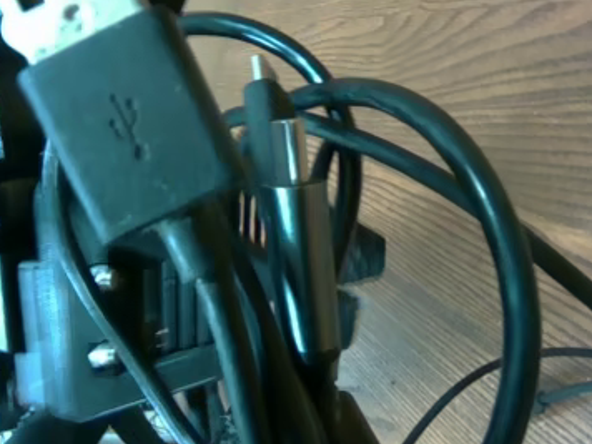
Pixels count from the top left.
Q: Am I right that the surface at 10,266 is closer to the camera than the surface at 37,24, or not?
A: No.
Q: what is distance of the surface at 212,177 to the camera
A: 6.9 centimetres.
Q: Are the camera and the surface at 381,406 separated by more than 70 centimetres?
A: No.
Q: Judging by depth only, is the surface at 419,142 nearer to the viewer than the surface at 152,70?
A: No.
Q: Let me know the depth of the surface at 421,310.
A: 35.6 centimetres.
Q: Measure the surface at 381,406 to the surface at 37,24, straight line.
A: 35.5 centimetres.
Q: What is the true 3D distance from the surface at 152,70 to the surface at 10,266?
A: 9.6 centimetres.
